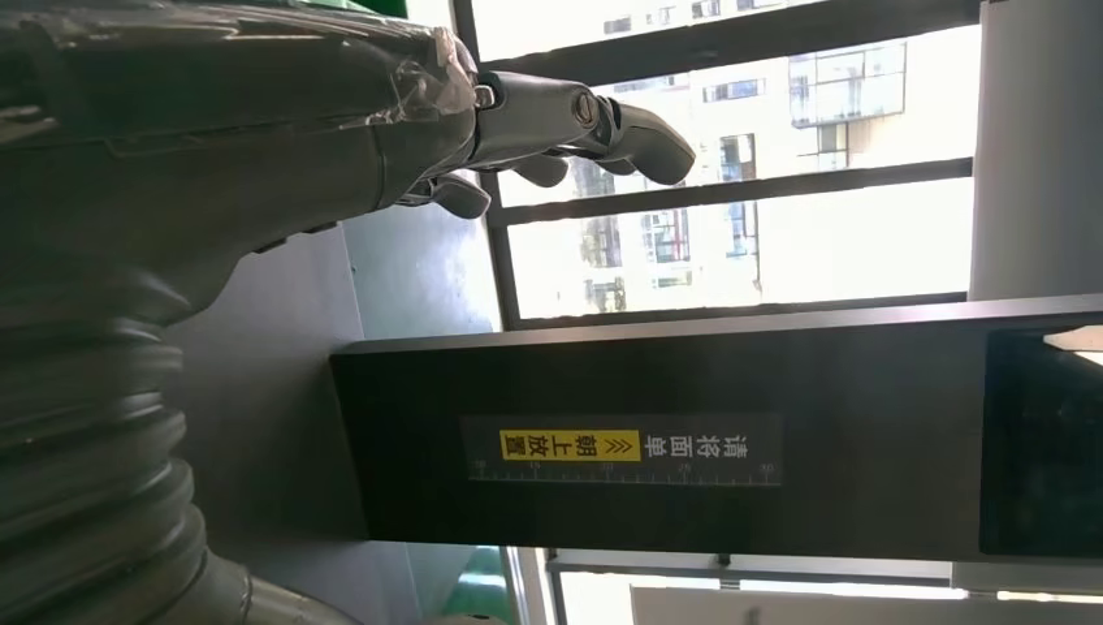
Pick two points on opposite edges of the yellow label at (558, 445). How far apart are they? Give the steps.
Real span ≈ 9.3 cm
Endpoints: (501, 445), (640, 445)
Span in the image = 640 - 501 = 139 px
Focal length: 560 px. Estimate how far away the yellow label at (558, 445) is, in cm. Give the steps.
Distance = focal length × real span / span in the image = 560 × 9.3 / 139 = 37.5 cm
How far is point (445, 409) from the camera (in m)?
0.384
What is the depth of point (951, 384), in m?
0.311
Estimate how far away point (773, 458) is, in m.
0.340
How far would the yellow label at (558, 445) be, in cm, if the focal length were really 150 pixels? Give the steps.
Distance = focal length × real span / span in the image = 150 × 9.3 / 139 = 10.0 cm
